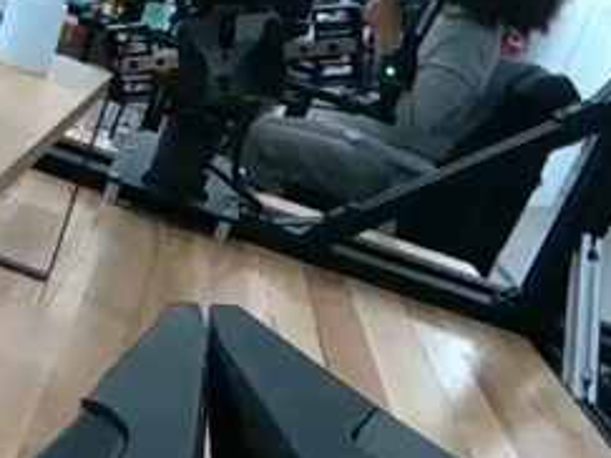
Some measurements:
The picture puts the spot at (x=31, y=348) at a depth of 0.46 meters.
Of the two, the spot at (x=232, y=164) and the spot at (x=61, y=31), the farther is the spot at (x=232, y=164).
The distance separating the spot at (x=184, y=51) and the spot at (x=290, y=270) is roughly 0.24 meters.
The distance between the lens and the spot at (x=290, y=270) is 0.76 meters.
